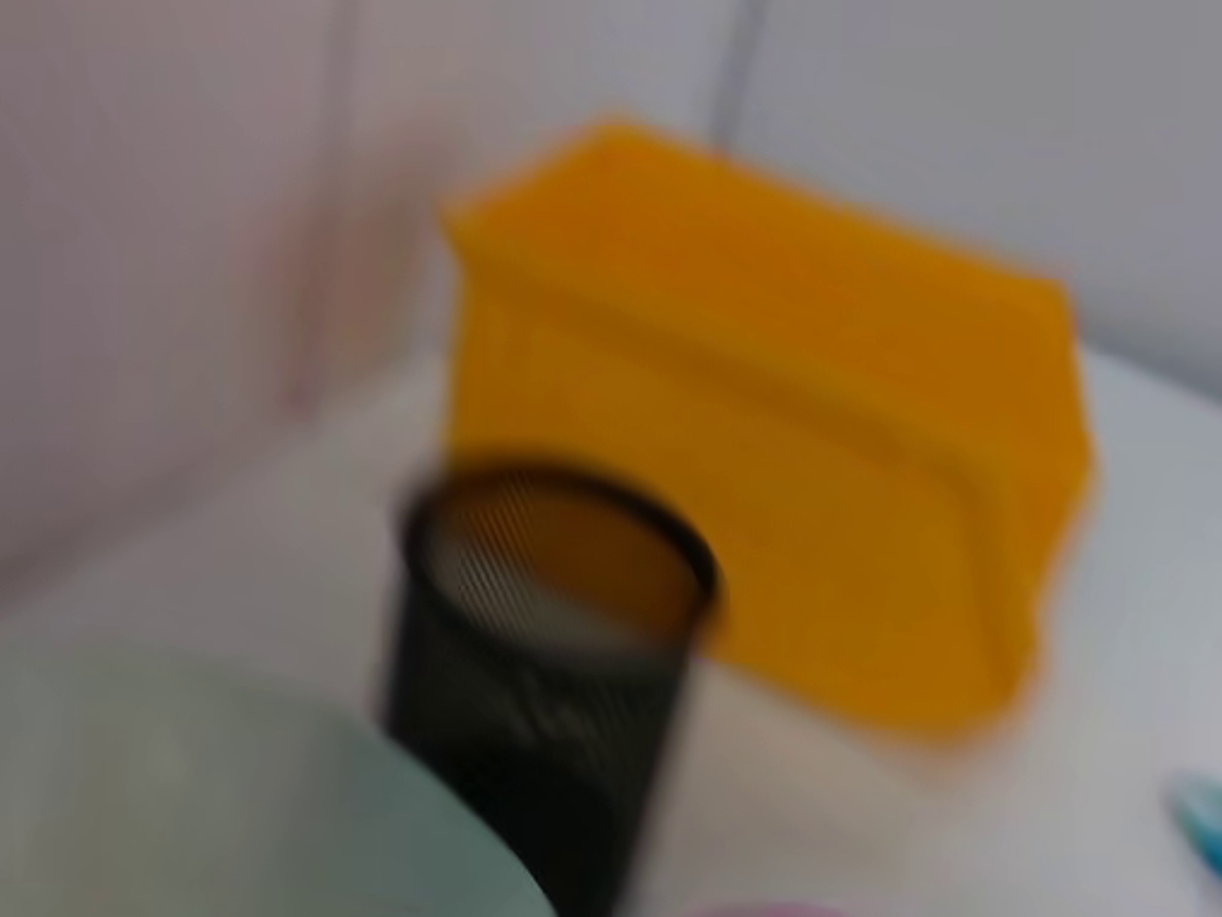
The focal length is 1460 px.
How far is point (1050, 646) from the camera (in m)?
0.56
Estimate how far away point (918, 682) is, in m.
0.45
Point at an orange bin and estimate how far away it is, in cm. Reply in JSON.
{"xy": [841, 387], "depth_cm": 42.5}
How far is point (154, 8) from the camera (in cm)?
41.6
